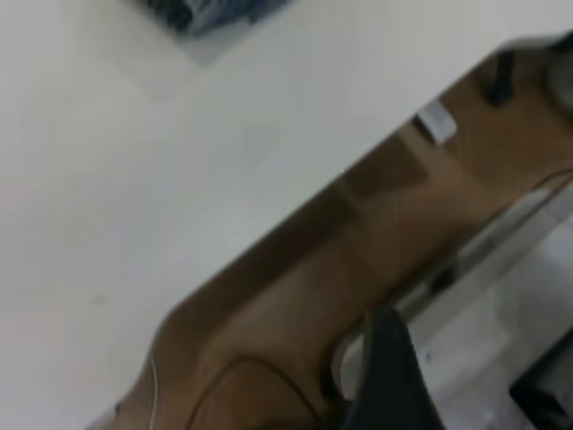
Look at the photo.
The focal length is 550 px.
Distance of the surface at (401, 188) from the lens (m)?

0.980 m

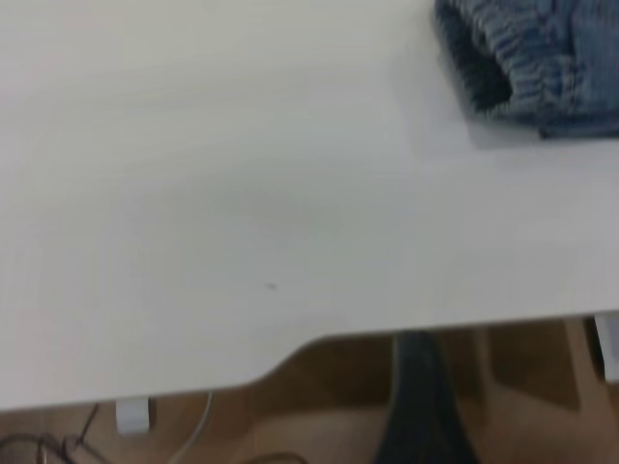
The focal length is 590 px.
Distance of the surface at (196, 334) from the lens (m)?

0.350 m

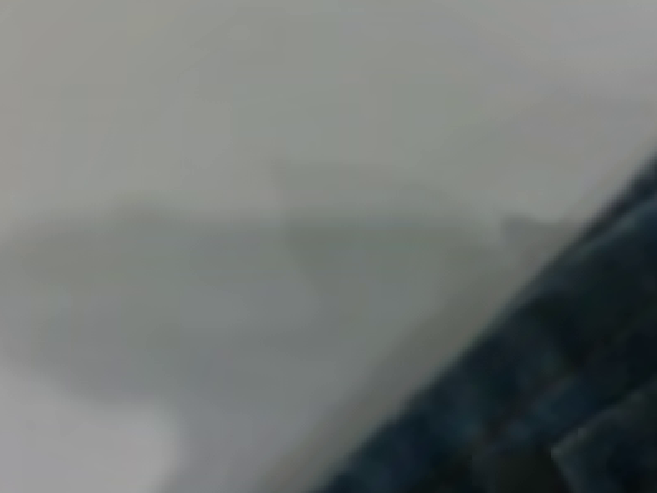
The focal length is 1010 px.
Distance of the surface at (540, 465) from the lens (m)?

0.116 m

